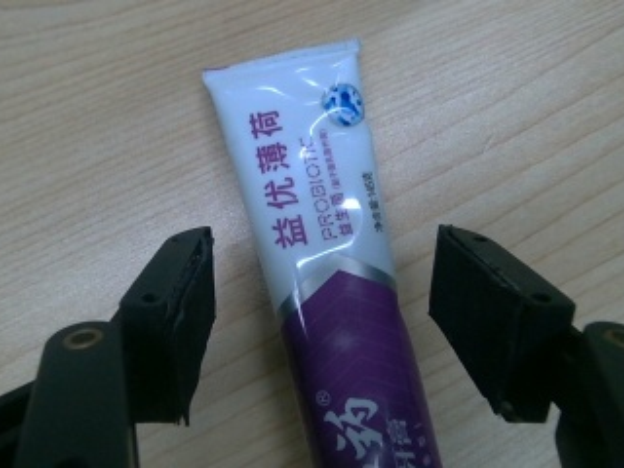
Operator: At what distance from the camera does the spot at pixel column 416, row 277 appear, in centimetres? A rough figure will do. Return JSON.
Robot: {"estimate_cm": 13}
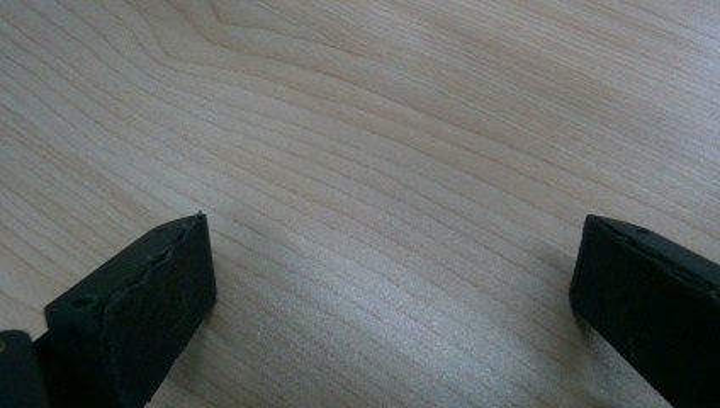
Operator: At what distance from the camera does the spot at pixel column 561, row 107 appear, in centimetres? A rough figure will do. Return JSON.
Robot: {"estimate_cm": 12}
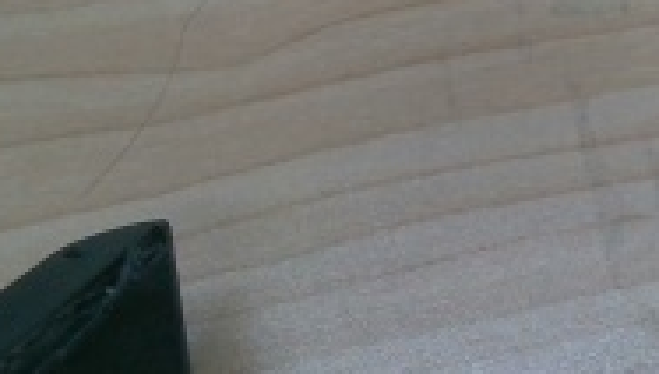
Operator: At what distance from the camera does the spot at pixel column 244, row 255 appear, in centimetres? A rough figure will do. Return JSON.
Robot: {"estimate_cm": 11}
